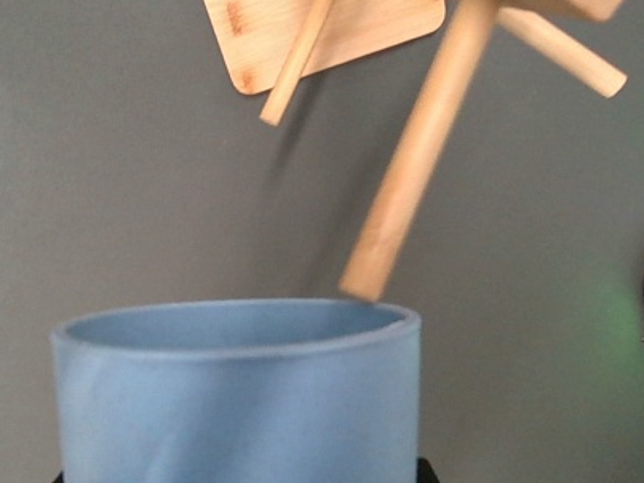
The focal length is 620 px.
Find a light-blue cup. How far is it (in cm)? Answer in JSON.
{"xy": [240, 432], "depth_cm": 9.7}
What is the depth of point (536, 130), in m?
0.499
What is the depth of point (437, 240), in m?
0.533
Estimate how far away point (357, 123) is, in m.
0.476
